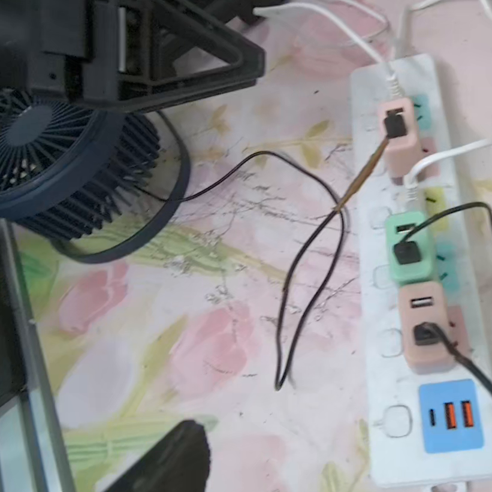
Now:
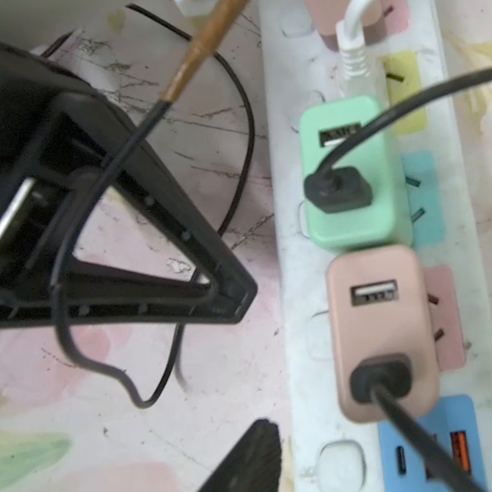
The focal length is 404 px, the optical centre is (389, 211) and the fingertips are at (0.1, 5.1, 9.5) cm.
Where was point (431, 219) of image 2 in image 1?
[450, 278]
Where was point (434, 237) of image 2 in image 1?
[452, 288]
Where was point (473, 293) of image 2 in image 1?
[474, 321]
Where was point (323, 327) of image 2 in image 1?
[387, 339]
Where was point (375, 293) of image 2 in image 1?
[422, 303]
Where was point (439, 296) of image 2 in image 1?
[455, 322]
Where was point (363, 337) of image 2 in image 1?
[415, 322]
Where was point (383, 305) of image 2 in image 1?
[426, 307]
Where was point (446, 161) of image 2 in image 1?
[460, 247]
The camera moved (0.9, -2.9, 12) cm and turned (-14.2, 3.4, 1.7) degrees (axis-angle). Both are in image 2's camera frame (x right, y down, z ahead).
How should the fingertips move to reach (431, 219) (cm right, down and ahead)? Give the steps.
In image 1: (450, 278)
Lens distortion: small, but non-square pixels can throw off triangulation
Depth by eye: about 15.2 cm
Right of the camera = (x - centre x) * depth / focal length = (431 - 389) * 15.2 / 404 = 1.6 cm
Down from the camera = (y - centre y) * depth / focal length = (219 - 211) * 15.2 / 404 = 0.3 cm
Offset = (right, down, depth) - fingertips = (1.6, 0.3, 15.2) - (0.1, 5.1, 9.5) = (1.5, -4.8, 5.7) cm
Between the fingers? no
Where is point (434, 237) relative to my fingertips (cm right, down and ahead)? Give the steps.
In image 1: (452, 288)
Lens distortion: small, but non-square pixels can throw off triangulation
Depth by eye: about 15.1 cm
Right of the camera = (x - centre x) * depth / focal length = (434 - 389) * 15.1 / 404 = 1.7 cm
Down from the camera = (y - centre y) * depth / focal length = (237 - 211) * 15.1 / 404 = 1.0 cm
Offset = (right, down, depth) - fingertips = (1.7, 1.0, 15.1) - (0.1, 5.1, 9.5) = (1.6, -4.1, 5.6) cm
Between the fingers? no
